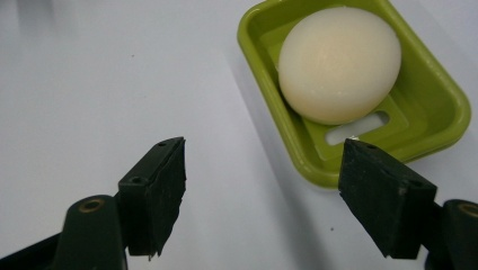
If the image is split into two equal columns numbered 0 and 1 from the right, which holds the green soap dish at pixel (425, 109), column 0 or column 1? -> column 0
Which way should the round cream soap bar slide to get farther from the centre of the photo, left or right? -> right
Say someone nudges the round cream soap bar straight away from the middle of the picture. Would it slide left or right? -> right
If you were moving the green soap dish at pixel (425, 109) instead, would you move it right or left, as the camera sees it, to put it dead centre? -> left
